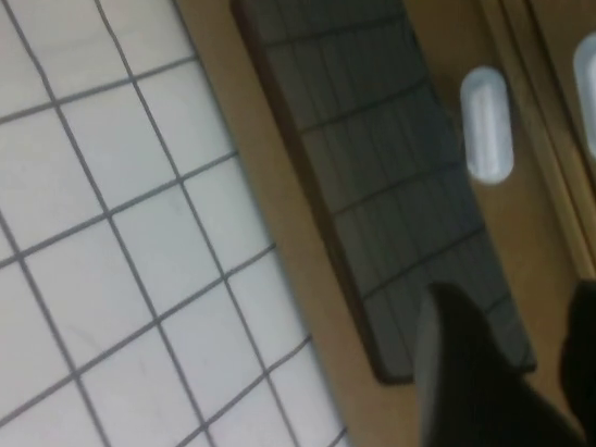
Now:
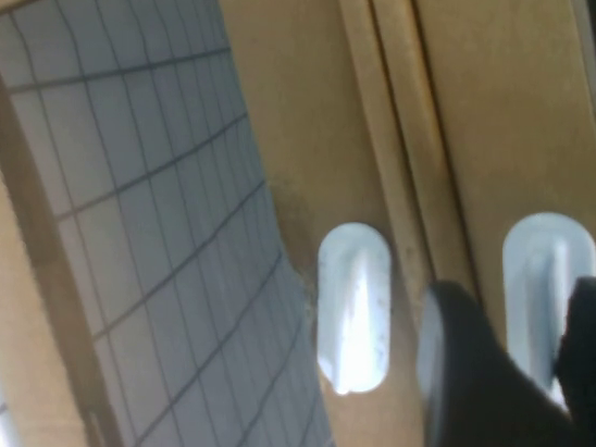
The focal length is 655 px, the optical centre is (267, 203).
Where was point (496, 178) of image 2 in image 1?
[563, 16]
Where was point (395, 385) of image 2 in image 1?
[520, 173]
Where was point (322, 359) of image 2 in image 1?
[469, 164]
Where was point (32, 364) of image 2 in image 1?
[288, 209]
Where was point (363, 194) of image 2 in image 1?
[483, 46]
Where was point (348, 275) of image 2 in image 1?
[478, 100]
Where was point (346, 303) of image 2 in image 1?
[479, 119]
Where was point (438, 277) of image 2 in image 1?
[537, 90]
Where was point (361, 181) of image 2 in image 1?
[480, 38]
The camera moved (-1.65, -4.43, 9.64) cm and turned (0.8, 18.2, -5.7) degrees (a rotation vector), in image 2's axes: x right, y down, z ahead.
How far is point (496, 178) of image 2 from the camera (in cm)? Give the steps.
Same point in image 1: (563, 16)
Lens distortion: small
Without the rotation = (563, 16) rotated by (-0.8, -18.2, 5.7) degrees = (352, 59)
Shift in x = 352 − 496 = -144 px
Pixels from centre = 352 − 267 = 85 px
Depth = (focal length × move right − pixels from centre × move ahead) ÷ shift = (655 × (-1.65) − 85 × 9.64) ÷ (-144) = (-1080.75 − 819.4) ÷ (-144) = -1900.15 ÷ (-144) = 13.2 cm
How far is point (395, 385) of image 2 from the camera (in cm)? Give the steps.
Same point in image 1: (520, 173)
Lens distortion: small
Without the rotation = (520, 173) rotated by (-0.8, -18.2, 5.7) degrees = (302, 198)
Shift in y = 198 − 385 = -187 px
Pixels from centre = 198 − 203 = -5 px
Depth = (focal length × move down − pixels from centre × move ahead) ÷ shift = (655 × (-4.43) − (-5) × 9.64) ÷ (-187) = (-2901.65 − (-48.2)) ÷ (-187) = -2853.45 ÷ (-187) = 15.3 cm
